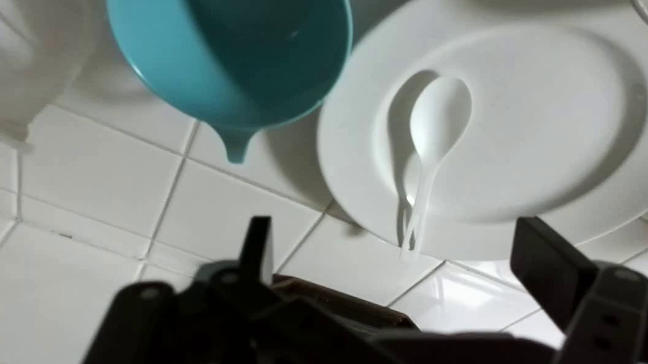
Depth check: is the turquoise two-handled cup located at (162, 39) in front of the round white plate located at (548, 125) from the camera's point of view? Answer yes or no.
Yes.
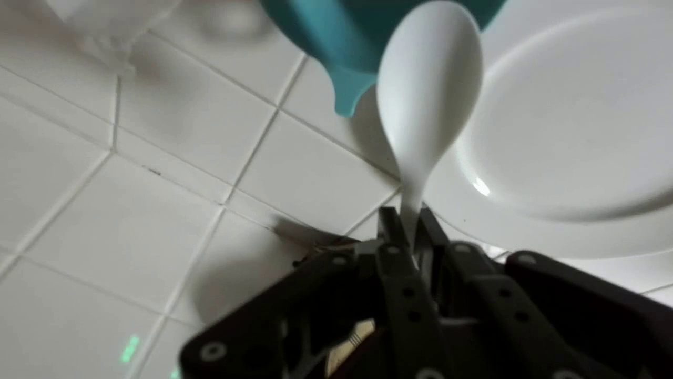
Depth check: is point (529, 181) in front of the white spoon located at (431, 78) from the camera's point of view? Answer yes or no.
No.
